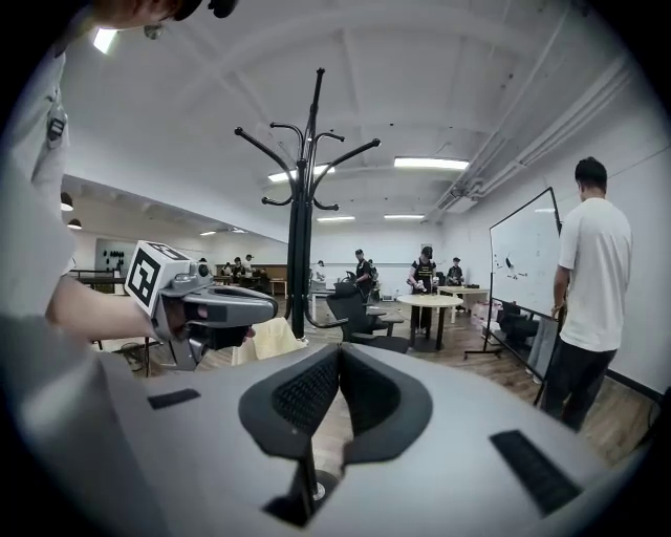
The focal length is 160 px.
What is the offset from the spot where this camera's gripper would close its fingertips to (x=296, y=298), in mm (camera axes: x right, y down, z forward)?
(-103, 23, 269)

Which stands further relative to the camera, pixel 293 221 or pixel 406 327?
pixel 406 327

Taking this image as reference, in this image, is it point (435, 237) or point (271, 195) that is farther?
point (435, 237)

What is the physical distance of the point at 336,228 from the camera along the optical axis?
219.30 inches

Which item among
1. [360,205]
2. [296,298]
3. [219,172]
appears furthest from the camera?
[360,205]

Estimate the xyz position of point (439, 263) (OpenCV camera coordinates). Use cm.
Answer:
(350.5, -12.3, 515.4)

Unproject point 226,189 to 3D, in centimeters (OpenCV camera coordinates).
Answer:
(-247.6, -168.8, 280.9)

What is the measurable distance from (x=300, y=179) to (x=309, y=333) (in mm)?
2845

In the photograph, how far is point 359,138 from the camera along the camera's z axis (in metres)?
2.471

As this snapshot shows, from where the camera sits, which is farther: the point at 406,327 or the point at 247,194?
the point at 247,194

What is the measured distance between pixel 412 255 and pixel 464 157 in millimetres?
3412

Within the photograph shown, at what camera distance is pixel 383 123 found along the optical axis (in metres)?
2.072

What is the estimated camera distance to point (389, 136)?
234.8cm

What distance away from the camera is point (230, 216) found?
118.00 inches

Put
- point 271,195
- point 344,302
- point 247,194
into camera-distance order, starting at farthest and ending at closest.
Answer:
1. point 271,195
2. point 247,194
3. point 344,302

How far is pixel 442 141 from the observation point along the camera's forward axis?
2175 mm

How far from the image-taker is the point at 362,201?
4.749 meters

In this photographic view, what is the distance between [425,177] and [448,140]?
1.061 meters

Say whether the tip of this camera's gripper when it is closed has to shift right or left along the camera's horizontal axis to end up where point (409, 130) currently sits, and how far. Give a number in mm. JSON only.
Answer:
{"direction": "right", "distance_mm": 1187}

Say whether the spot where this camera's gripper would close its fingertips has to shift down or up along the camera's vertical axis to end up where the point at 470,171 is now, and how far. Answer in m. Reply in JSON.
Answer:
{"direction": "up", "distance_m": 1.990}

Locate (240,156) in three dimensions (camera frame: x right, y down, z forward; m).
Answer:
(-2.128, -2.334, 2.632)

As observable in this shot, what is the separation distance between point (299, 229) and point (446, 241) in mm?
6057

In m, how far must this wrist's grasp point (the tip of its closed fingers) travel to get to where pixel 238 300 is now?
0.121

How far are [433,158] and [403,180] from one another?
5.663 ft

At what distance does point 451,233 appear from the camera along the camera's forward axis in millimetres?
4614

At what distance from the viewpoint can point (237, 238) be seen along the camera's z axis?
507.2cm

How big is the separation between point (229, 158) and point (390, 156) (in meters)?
3.446
